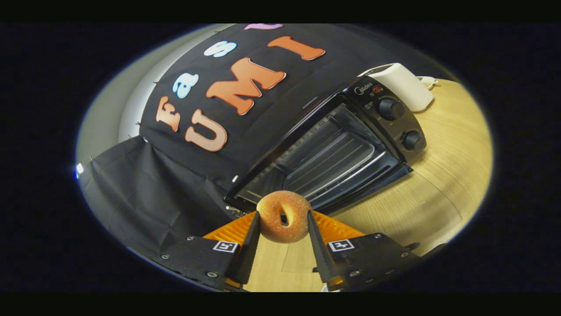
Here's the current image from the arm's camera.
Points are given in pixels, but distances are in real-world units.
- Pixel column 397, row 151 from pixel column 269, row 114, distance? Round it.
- Pixel column 269, row 114 lies at a distance from pixel column 397, row 151 of about 59 centimetres.
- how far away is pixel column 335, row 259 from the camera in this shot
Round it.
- From the viewpoint of this photo, pixel column 335, row 259 is 6 centimetres away.
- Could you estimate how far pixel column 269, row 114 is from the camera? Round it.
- Pixel column 269, row 114 lies at roughly 64 centimetres from the camera.
